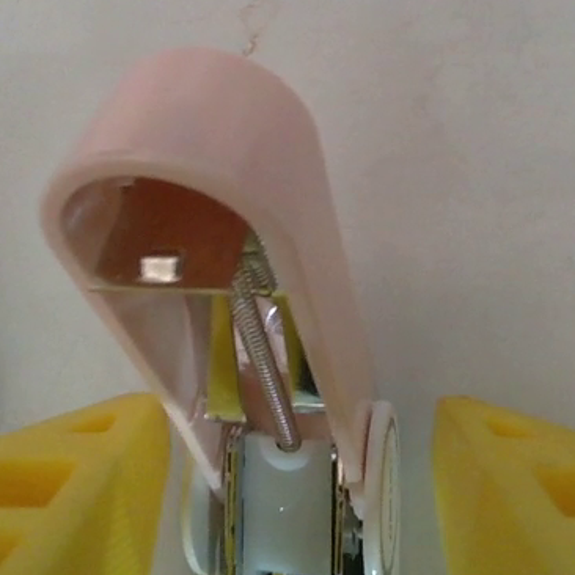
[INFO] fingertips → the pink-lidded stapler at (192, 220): 2.1 inches.
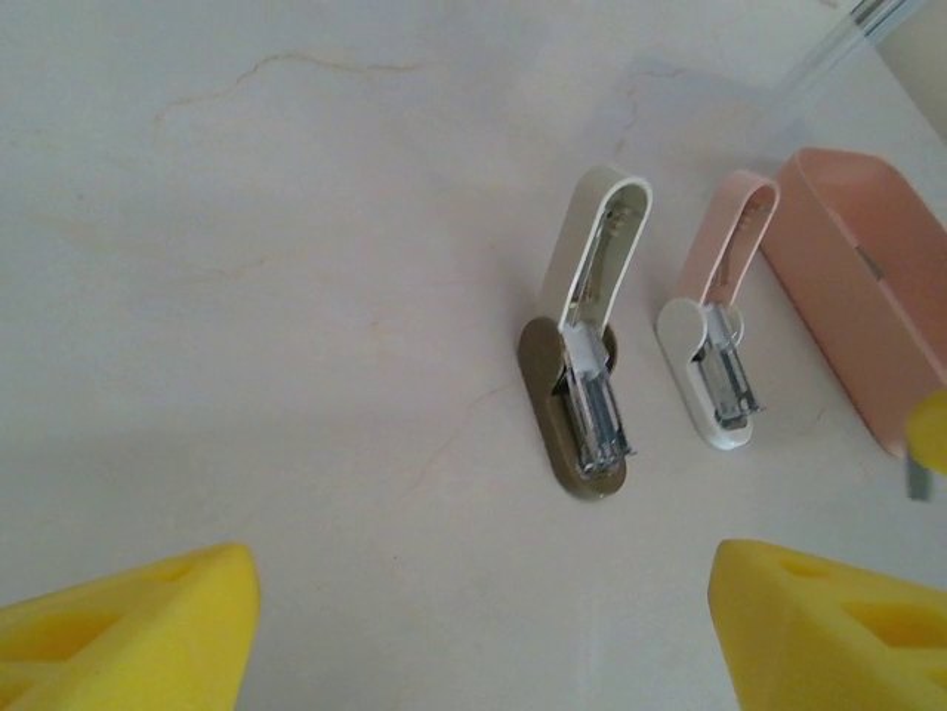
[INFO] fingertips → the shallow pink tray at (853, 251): 11.3 inches.
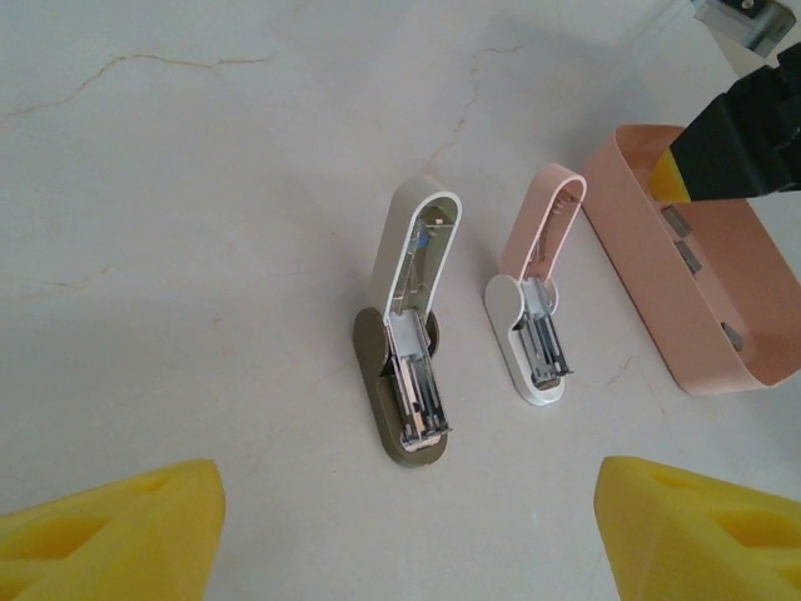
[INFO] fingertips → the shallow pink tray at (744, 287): 14.8 inches.
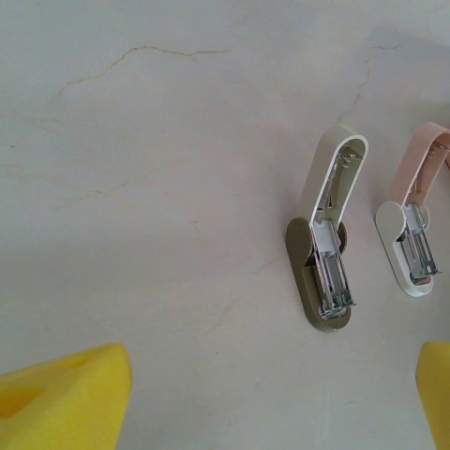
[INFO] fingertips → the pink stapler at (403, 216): 7.0 inches.
